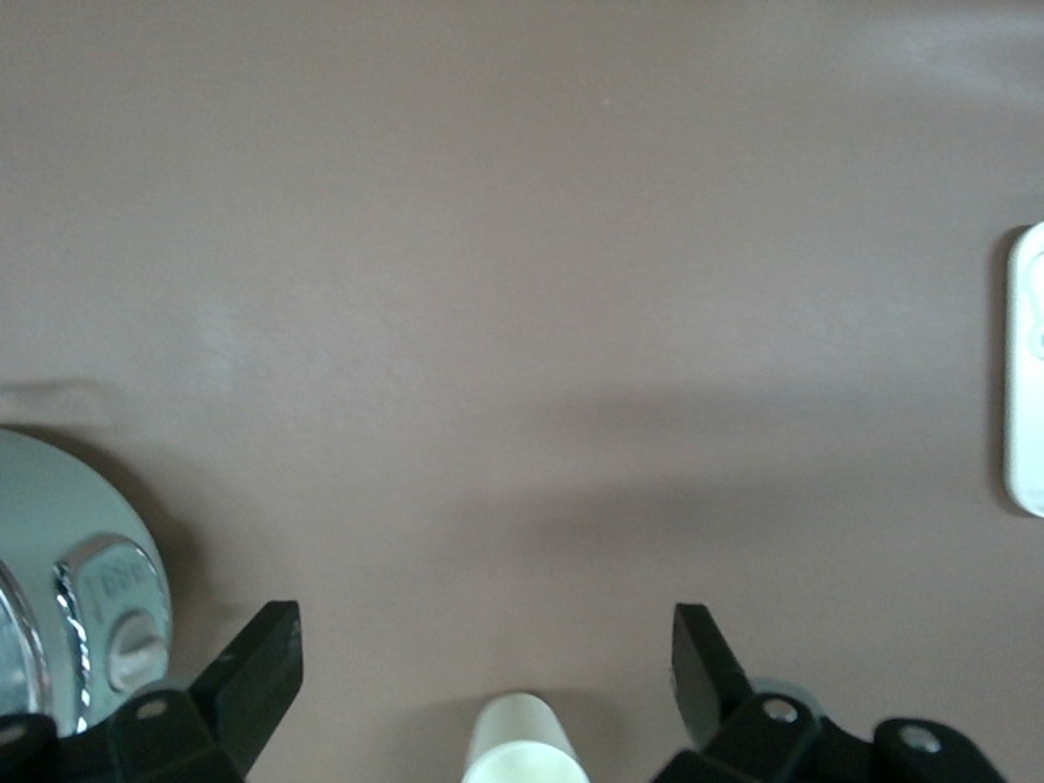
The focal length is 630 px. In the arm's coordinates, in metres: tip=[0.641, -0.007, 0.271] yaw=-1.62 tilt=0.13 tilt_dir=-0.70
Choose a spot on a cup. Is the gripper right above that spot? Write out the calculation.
Cup: pixel (519, 743)
Spot straight below the gripper: (481, 496)
Offset right in the image: about 0.020 m
Offset up in the image: about -0.132 m
Image right, in the arm's axes = (cos(yaw), sin(yaw)) = (cos(-1.62), sin(-1.62)) = (-0.049, -0.999)
Image up, in the arm's axes = (-sin(yaw), cos(yaw)) = (0.999, -0.049)
Move = offset right * image right + offset up * image up = 0.020 * (-0.049, -0.999) + (-0.132) * (0.999, -0.049) = (-0.133, -0.014) m
New position = tip + move = (0.641, -0.007) + (-0.133, -0.014) = (0.508, -0.021) m
Distance to move = sqrt((-0.133)^2 + (-0.014)^2) = 0.134 m
Lined up (within 0.02 m)? 0.134 >= 0.02, so no
